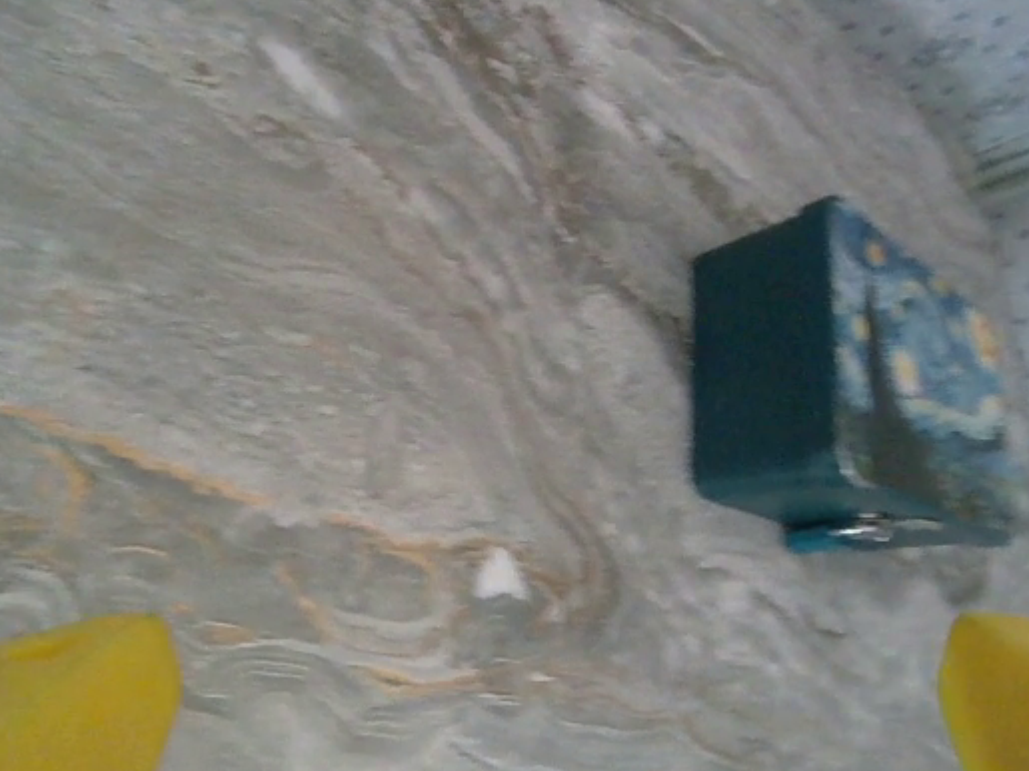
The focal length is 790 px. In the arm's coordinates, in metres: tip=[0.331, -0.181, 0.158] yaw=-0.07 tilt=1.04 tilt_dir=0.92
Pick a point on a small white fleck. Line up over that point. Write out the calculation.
Small white fleck: pixel (496, 576)
Where the gripper would land: (163, 657)
Error right in the picture ≈ 0.103 m
Error up in the picture ≈ 0.026 m
Picture right, in the arm's axes = (cos(yaw), sin(yaw)) = (cos(-0.07), sin(-0.07)) = (0.998, -0.070)
Picture up, in the arm's axes = (-sin(yaw), cos(yaw)) = (0.070, 0.998)
Move = error right × picture right + error up × picture up = 0.103 × (0.998, -0.070) + 0.026 × (0.070, 0.998) = (0.105, 0.019) m
New position = tip + move = (0.331, -0.181) + (0.105, 0.019) = (0.436, -0.162) m
Distance to move = √(0.105² + 0.019²) = 0.107 m
Lined up already (within 0.02 m)? 0.107 ≥ 0.02, so no
